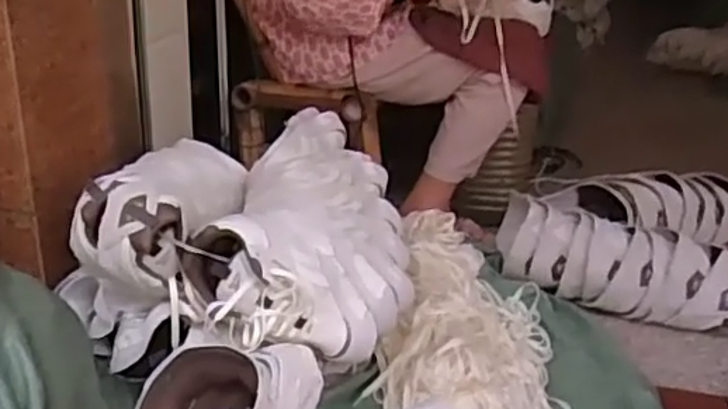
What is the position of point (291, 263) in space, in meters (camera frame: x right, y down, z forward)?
(-0.085, 0.069, 0.916)

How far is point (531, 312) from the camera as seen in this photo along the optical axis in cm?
127.1

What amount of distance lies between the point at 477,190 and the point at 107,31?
76.8cm

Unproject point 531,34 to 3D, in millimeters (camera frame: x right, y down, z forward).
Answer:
(298, -302, 1440)

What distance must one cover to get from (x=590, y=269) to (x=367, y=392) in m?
0.431

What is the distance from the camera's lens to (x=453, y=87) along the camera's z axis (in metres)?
1.443

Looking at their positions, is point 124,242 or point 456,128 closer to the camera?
point 124,242

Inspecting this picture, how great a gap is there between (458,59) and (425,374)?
62.0 cm

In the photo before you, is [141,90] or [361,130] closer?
[141,90]

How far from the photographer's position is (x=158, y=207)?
87.3 centimetres

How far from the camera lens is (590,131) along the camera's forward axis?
2429 mm

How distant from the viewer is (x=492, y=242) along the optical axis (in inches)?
58.39

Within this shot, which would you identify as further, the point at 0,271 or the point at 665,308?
the point at 665,308

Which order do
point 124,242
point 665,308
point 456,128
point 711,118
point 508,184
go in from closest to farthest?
point 124,242 < point 665,308 < point 456,128 < point 508,184 < point 711,118

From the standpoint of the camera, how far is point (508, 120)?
144.4 cm

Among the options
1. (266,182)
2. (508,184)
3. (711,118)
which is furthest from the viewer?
(711,118)

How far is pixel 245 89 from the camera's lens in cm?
152.5

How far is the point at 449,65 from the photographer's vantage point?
1.426 metres

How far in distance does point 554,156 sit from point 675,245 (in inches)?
26.96

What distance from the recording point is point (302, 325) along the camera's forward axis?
0.926m

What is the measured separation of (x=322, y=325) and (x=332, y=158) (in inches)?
12.64

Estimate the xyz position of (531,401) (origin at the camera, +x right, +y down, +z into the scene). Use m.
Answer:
(0.222, 0.261, 1.056)

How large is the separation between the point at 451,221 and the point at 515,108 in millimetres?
232
